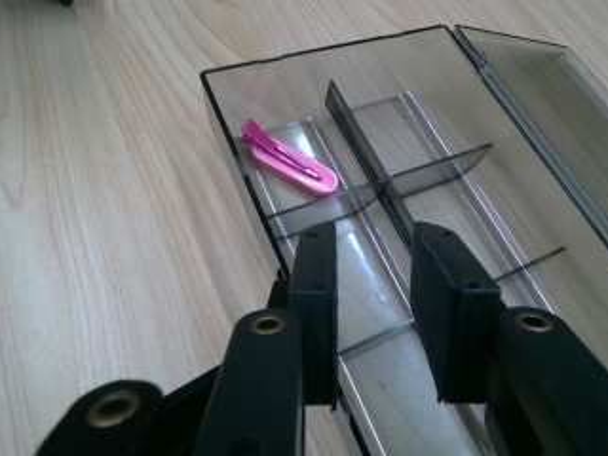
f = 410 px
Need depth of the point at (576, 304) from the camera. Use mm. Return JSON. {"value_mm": 186}
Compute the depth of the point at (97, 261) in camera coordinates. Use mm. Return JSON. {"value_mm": 180}
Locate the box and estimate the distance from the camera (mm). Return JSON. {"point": [525, 190], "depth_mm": 201}
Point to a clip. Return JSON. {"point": [289, 160]}
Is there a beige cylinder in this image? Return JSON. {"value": false}
